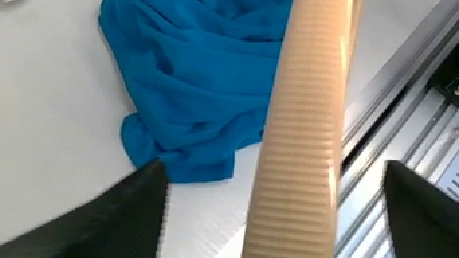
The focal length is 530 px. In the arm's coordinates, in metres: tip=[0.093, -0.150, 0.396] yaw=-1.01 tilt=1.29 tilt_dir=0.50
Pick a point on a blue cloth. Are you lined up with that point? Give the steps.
Blue cloth: pixel (195, 36)
Where the gripper would land, going straight down: (275, 173)
Gap right in the image ≈ -0.016 m
Gap up in the image ≈ 0.207 m
Image right, in the arm's axes = (cos(yaw), sin(yaw)) = (cos(-1.01), sin(-1.01)) = (0.532, -0.847)
Image up, in the arm's axes = (-sin(yaw), cos(yaw)) = (0.847, 0.532)
Move = gap right * image right + gap up * image up = -0.016 * (0.532, -0.847) + 0.207 * (0.847, 0.532) = (0.167, 0.124) m
New position = tip + move = (0.093, -0.150) + (0.167, 0.124) = (0.260, -0.026) m
Length of the move = sqrt(0.167^2 + 0.124^2) = 0.208 m
Lined up (within 0.02 m)? 0.208 >= 0.02, so no
